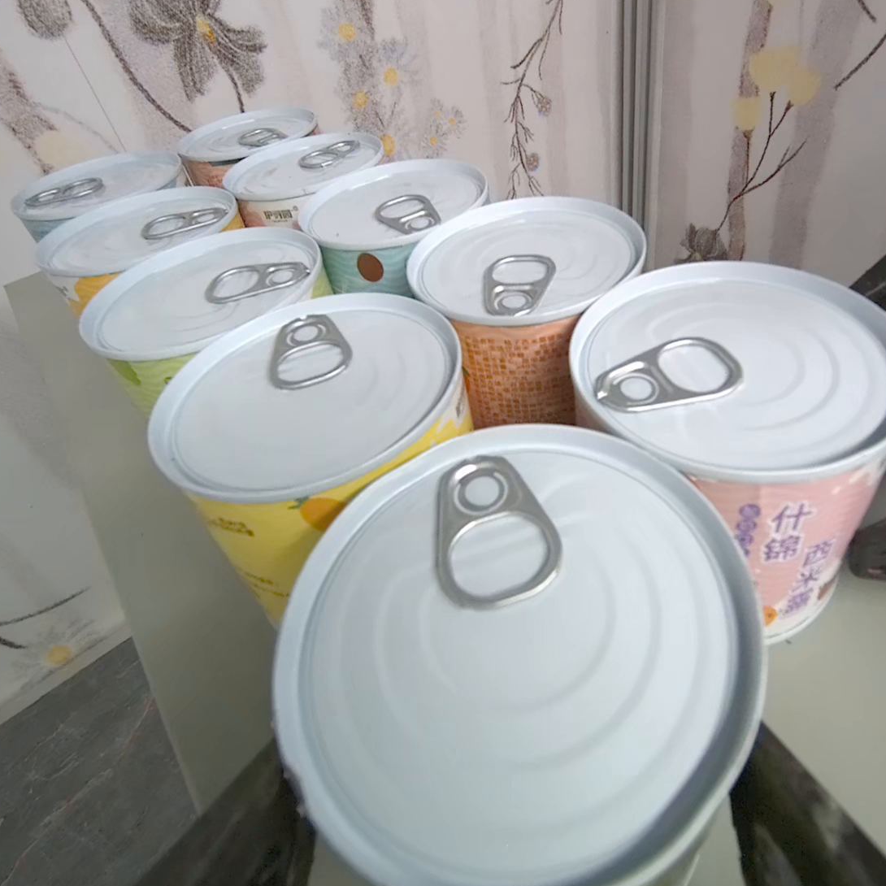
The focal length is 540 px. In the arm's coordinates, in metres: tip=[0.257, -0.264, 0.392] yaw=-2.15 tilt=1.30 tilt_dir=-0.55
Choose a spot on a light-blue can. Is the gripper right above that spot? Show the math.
Light-blue can: at (375, 211)
Where the gripper would land: (520, 738)
Error right in the image ≈ -0.053 m
Error up in the image ≈ 0.169 m
Image right, in the arm's axes = (cos(yaw), sin(yaw)) = (cos(-2.15), sin(-2.15)) = (-0.547, -0.837)
Image up, in the arm's axes = (-sin(yaw), cos(yaw)) = (0.837, -0.547)
Move = error right × image right + error up × image up = -0.053 × (-0.547, -0.837) + 0.169 × (0.837, -0.547) = (0.170, -0.048) m
Goal = tip + move = (0.257, -0.264) + (0.170, -0.048) = (0.427, -0.312) m
Length of the move = √(0.170² + (-0.048)²) = 0.177 m
Lined up (within 0.02 m)? 0.177 ≥ 0.02, so no
